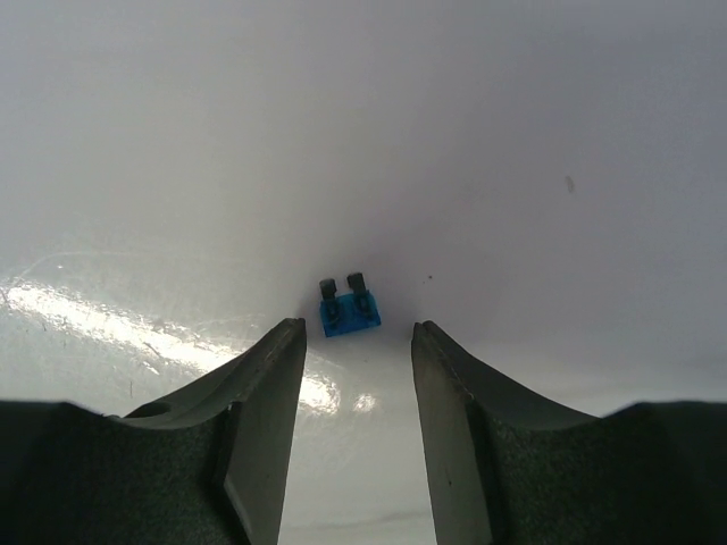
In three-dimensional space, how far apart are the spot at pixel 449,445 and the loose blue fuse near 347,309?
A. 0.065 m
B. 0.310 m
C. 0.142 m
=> A.
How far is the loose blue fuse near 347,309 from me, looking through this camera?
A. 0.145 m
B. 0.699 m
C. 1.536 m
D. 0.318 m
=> A.
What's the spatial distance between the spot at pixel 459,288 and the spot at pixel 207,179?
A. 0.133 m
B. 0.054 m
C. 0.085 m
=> C.
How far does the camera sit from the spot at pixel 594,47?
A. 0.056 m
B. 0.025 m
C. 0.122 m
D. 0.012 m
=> C.
